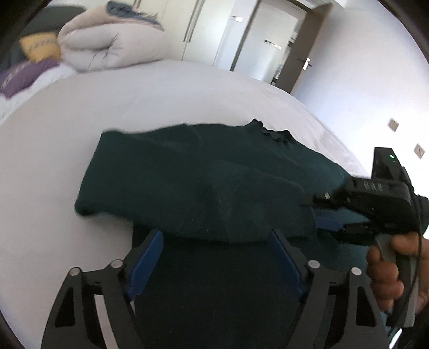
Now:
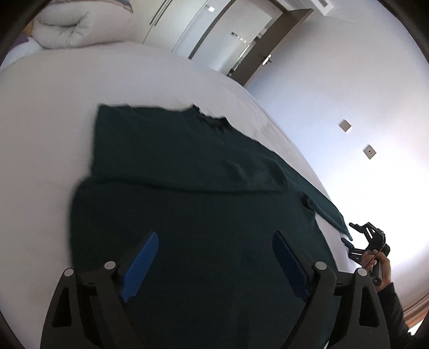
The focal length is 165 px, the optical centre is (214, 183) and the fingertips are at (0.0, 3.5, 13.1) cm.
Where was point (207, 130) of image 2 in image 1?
[273, 146]
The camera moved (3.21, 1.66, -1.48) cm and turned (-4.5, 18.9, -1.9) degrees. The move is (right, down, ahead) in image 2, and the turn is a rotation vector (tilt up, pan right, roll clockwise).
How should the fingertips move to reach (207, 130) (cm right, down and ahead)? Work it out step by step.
In image 1: (273, 146)
Lens distortion: too large to triangulate
Depth by eye ≈ 34.4 cm
Right of the camera ≈ -1.5 cm
Down from the camera ≈ -11.5 cm
Offset = (right, down, depth) - fingertips = (-1.5, -11.5, 34.4) - (0.0, 3.5, 13.1) = (-1.5, -15.0, 21.3) cm
If I closed now, would that point be between the fingertips? no
